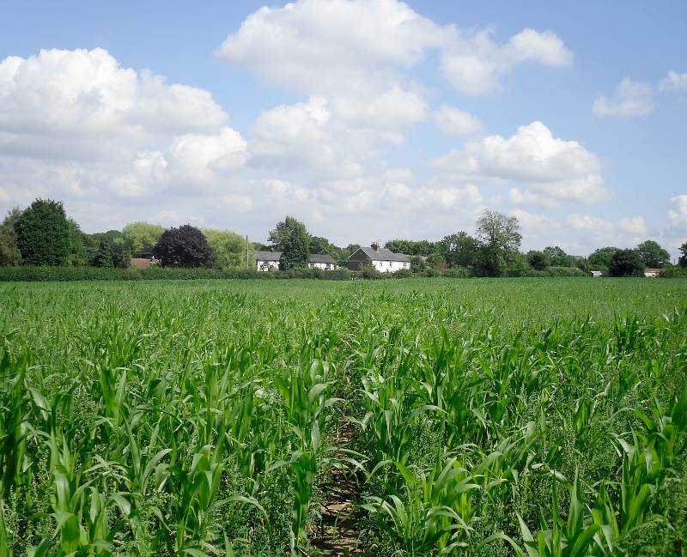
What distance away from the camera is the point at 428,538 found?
3.08 m

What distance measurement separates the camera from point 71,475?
319 centimetres

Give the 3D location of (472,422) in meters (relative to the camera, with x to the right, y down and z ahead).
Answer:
(1.21, 1.35, 4.72)

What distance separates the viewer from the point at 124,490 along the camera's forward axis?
3801 mm

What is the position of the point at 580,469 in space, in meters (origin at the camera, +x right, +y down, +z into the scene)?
(1.87, 1.51, 3.98)

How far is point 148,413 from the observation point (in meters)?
4.48

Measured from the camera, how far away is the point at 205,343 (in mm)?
7699

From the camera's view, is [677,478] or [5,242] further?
[5,242]

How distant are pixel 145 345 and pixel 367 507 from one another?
19.2 ft

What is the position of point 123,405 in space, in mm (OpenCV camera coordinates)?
(-1907, 1101, 4363)

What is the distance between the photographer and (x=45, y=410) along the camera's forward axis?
379cm

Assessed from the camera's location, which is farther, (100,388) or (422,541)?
(100,388)

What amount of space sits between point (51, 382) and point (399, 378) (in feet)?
12.9

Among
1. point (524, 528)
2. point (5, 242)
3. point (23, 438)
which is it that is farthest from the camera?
point (5, 242)

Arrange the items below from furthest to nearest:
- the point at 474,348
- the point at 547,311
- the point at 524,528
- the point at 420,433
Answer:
1. the point at 547,311
2. the point at 474,348
3. the point at 420,433
4. the point at 524,528

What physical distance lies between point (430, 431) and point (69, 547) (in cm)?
310

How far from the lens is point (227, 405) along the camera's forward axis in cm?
458

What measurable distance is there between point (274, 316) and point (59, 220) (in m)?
62.0

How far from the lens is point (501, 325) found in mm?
10828

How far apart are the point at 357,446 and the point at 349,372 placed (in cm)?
328

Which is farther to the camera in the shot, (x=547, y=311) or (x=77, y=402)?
(x=547, y=311)

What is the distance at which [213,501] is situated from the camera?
318 cm

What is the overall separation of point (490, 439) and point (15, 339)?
7.17 metres
